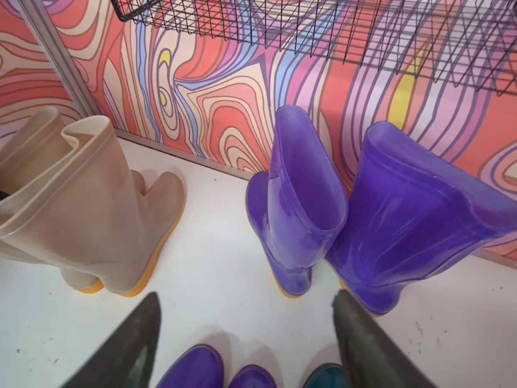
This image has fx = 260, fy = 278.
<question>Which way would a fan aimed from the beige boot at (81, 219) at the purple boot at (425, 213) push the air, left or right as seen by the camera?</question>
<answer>right</answer>
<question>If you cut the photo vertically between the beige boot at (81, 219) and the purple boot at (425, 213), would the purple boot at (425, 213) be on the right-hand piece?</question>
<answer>yes</answer>
